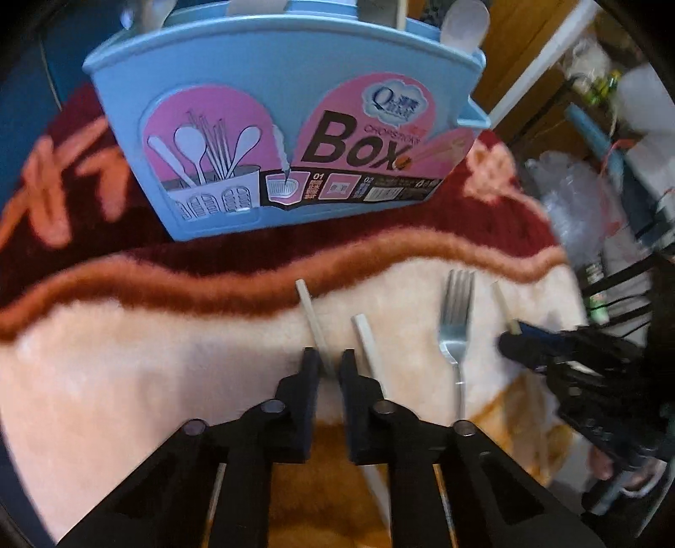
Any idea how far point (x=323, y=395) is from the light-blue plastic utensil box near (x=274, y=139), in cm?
11.4 centimeters.
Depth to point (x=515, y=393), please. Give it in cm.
14.4 centimeters.
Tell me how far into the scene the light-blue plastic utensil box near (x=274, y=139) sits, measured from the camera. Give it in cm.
8.4 centimeters.
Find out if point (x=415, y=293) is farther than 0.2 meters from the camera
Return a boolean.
False
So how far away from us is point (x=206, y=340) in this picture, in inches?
4.4 inches.
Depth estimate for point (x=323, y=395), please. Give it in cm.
11.8 centimeters.
